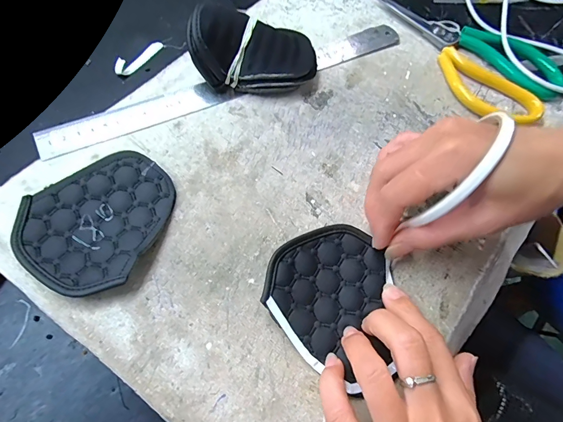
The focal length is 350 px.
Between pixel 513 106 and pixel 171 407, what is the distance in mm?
356

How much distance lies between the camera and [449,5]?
0.414 metres

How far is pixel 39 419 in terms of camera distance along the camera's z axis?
0.686 feet

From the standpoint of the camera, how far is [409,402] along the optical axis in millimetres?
166

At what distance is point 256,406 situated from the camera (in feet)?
0.652

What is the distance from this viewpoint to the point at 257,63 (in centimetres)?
27.9

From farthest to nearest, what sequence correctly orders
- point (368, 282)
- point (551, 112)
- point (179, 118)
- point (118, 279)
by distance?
point (551, 112) > point (179, 118) > point (368, 282) > point (118, 279)

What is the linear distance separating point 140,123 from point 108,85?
3.24 inches

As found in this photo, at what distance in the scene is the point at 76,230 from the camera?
0.752ft

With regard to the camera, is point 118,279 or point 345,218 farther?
point 345,218

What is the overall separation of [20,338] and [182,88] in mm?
214

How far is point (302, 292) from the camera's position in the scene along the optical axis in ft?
0.726

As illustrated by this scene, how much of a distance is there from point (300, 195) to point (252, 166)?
4.4 cm

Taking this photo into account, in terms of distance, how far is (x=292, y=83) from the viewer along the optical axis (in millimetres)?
289

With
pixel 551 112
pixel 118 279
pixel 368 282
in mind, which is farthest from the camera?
pixel 551 112

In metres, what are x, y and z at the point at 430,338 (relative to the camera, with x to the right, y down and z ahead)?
(0.082, 0.070, 0.193)

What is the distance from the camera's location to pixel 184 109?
0.928 feet

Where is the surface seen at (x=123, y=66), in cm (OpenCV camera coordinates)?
(-14.7, -13.5, 32.6)

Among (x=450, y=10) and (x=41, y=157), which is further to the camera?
(x=450, y=10)

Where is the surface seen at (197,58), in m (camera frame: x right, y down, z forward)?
(-0.066, -0.119, 0.275)

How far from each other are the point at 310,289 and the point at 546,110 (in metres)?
0.274

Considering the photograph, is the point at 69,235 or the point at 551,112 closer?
the point at 69,235

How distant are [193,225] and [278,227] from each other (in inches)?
2.33
